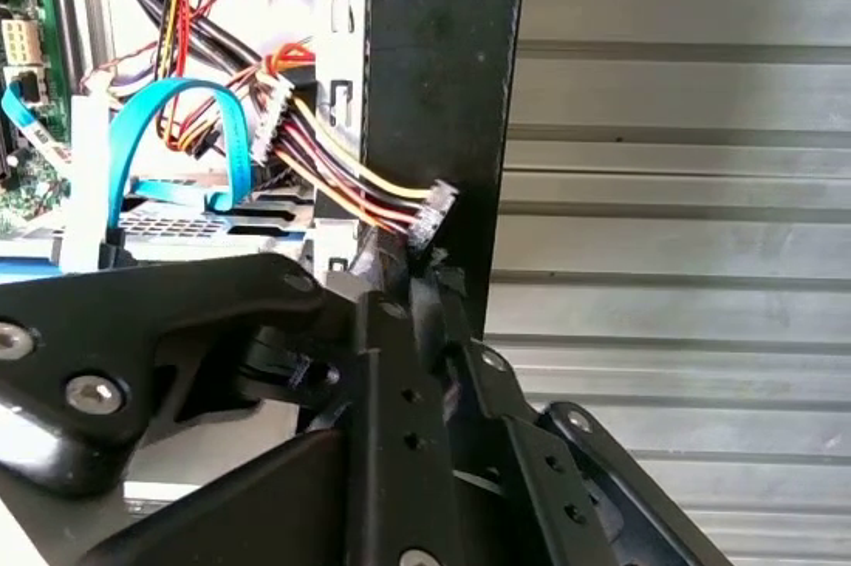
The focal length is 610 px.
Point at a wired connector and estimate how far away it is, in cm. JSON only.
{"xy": [440, 200], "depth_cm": 14.5}
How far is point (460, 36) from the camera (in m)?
0.144
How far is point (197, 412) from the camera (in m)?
0.108
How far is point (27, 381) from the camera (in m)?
0.069
